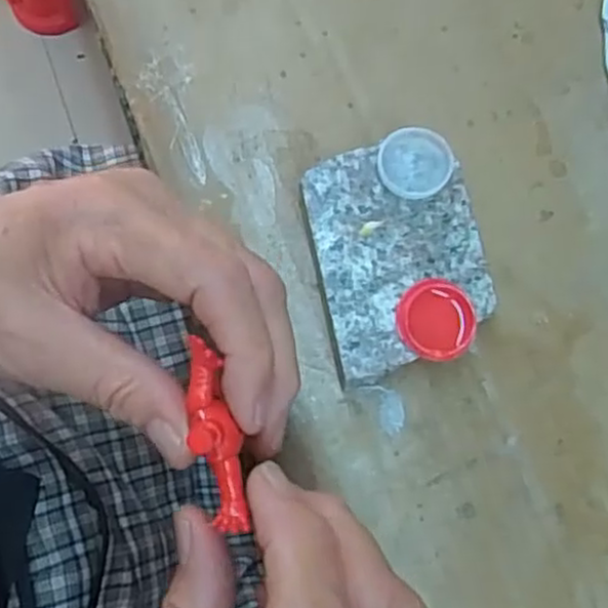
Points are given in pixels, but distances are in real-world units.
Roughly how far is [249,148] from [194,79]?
0.04m

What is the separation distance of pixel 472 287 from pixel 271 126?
0.10 m

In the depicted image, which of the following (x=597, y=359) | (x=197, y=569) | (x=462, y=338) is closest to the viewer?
(x=197, y=569)

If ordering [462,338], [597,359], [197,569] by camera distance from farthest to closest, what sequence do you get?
[597,359]
[462,338]
[197,569]

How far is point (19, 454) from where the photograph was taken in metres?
0.32

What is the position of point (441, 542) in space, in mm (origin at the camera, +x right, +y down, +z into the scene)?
(49, 86, 266)

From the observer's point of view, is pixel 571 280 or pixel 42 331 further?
pixel 571 280

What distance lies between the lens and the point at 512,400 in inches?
10.83

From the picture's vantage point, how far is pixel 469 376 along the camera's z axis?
276mm

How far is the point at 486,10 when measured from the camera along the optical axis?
0.30 m

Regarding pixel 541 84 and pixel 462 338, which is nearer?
pixel 462 338

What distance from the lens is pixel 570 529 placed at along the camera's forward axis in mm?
270

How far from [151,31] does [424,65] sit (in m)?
0.12

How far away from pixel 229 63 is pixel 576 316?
6.76 inches

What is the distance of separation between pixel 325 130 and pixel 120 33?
9.6 centimetres

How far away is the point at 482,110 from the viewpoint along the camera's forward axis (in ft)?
0.97

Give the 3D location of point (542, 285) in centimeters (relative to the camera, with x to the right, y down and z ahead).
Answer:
(9.3, -0.7, 28.4)

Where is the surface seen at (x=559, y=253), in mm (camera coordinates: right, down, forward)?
(100, -20, 287)

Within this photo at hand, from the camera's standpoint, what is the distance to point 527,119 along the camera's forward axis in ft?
0.97

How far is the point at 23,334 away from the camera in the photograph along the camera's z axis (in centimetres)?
19.6

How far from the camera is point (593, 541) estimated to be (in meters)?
0.27

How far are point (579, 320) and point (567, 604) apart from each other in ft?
0.34
